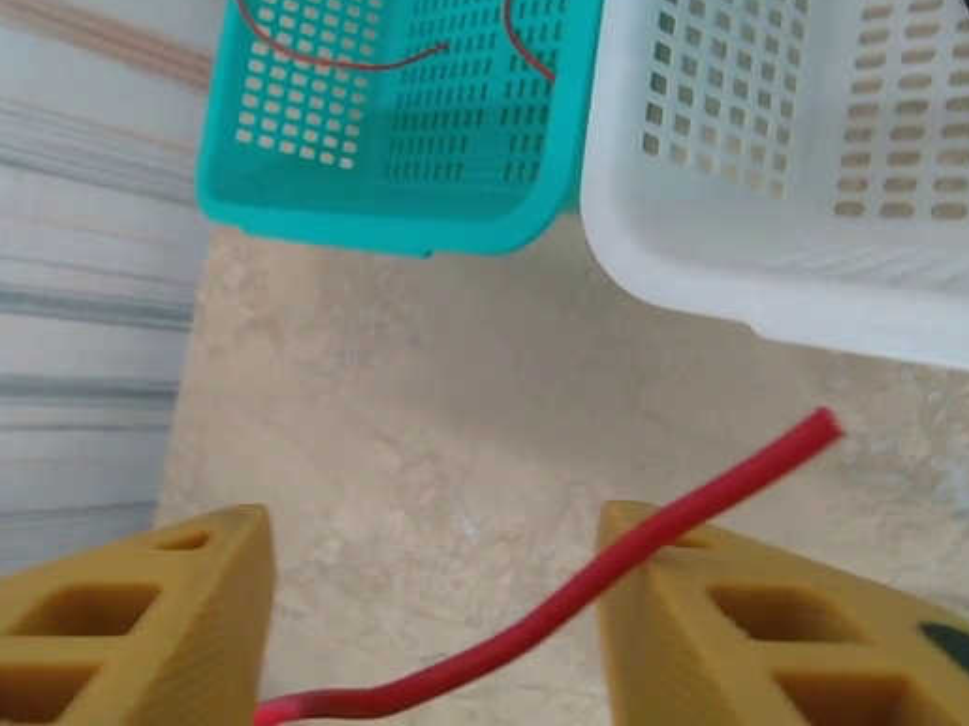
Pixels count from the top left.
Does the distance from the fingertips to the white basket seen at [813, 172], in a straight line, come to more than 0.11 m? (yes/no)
yes
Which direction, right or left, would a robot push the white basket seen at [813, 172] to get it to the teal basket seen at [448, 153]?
left
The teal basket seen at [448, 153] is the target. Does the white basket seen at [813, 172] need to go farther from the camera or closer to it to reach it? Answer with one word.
farther
